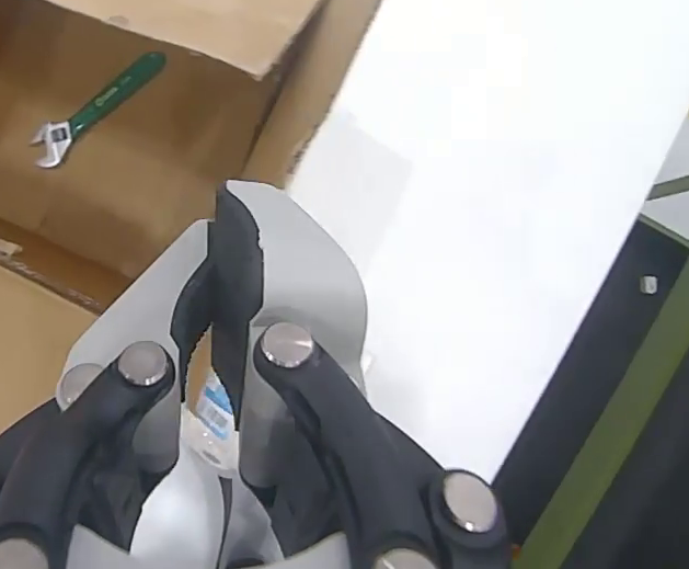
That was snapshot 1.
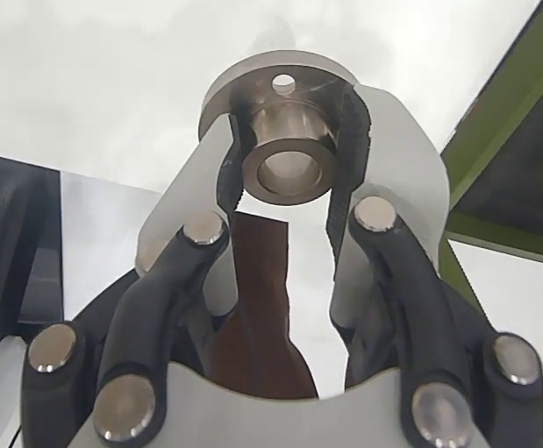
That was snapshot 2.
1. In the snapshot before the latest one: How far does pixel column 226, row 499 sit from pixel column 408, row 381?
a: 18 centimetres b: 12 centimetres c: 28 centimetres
a
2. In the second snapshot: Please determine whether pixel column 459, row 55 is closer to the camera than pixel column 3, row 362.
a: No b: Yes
b
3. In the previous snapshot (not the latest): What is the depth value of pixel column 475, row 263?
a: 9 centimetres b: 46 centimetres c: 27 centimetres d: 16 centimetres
b
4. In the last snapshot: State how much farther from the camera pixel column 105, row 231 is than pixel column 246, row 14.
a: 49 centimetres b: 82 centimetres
a
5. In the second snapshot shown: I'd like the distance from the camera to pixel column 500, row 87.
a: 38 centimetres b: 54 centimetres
a
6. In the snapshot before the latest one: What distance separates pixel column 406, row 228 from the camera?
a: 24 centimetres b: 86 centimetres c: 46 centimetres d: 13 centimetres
c
